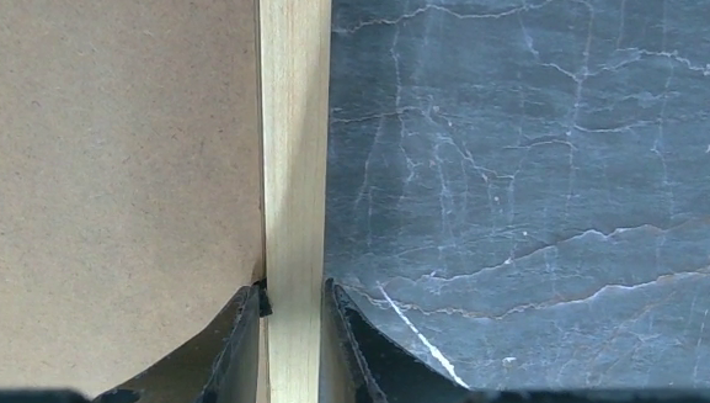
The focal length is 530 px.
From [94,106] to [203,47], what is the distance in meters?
0.032

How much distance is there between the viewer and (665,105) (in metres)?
0.149

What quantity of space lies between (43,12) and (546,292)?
6.27 inches

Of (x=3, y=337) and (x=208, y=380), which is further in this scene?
(x=3, y=337)

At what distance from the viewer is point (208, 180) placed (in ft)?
0.459

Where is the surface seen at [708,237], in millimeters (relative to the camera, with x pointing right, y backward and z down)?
(103, -167, 11)

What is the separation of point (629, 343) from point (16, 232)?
0.194m

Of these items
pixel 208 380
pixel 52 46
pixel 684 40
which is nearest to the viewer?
pixel 208 380

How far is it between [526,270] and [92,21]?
0.451 ft

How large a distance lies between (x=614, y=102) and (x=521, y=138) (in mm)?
24

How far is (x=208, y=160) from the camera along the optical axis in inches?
5.43

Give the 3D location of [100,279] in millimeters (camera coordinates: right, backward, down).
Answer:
(-75, -148, 23)

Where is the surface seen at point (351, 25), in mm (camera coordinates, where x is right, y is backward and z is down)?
(-1, -132, -42)

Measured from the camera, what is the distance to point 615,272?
0.558 ft

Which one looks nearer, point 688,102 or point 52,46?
point 52,46

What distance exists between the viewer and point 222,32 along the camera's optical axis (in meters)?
0.127

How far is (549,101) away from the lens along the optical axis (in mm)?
145

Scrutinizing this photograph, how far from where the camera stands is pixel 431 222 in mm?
157

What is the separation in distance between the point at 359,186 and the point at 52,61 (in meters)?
0.084

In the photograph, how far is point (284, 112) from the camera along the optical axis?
0.434 ft

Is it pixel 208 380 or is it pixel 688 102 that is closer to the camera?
pixel 208 380

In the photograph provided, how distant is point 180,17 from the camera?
124mm

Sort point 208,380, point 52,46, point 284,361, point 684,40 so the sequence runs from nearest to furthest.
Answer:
point 208,380, point 52,46, point 684,40, point 284,361
